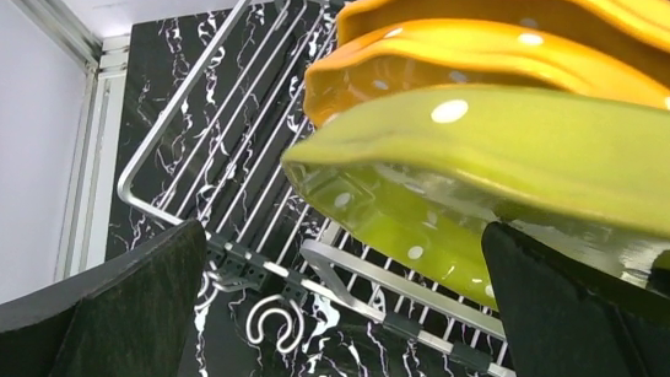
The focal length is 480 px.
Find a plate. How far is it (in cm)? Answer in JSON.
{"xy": [415, 54], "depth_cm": 15.2}
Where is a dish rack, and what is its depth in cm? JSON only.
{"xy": [275, 248], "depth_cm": 50.0}
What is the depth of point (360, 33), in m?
0.210
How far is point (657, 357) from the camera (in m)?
0.068
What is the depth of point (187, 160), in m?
0.554
